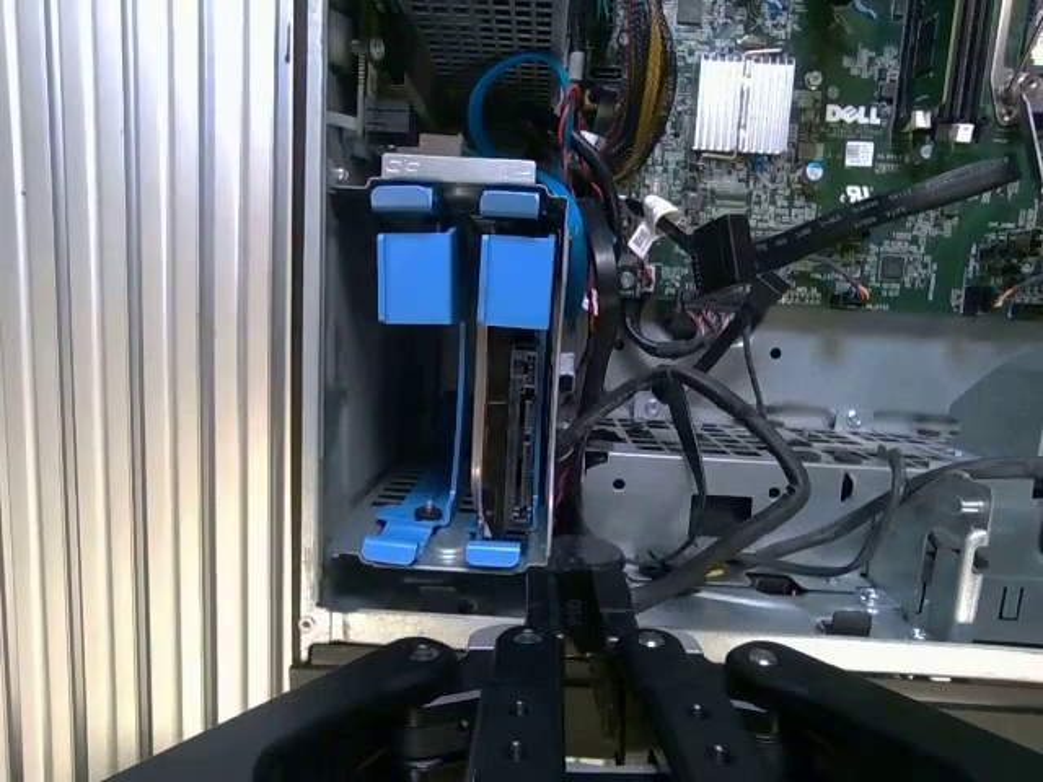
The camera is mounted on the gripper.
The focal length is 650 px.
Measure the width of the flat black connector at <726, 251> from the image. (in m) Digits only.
0.012
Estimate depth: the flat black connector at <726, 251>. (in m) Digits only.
0.126
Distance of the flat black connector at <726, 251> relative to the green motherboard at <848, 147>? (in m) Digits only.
0.233
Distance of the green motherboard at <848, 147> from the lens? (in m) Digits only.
0.306
